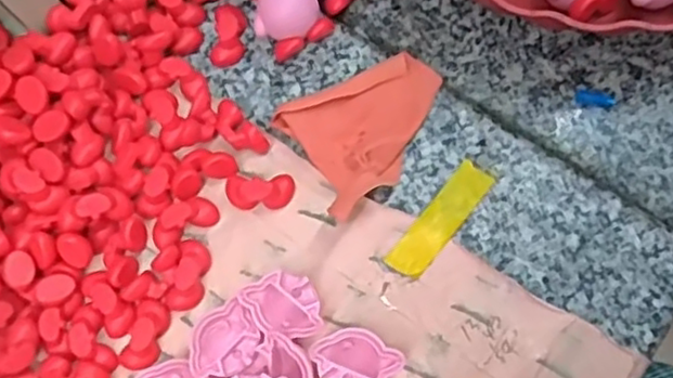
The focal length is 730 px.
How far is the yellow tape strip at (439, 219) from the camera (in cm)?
33.3
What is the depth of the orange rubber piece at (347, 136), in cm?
33.2
